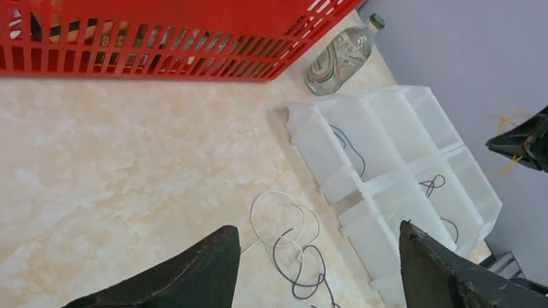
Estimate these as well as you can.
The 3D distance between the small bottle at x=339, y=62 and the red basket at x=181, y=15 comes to 0.290 m.
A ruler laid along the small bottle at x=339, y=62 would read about 0.168 m.
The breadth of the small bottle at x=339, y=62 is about 0.061 m.
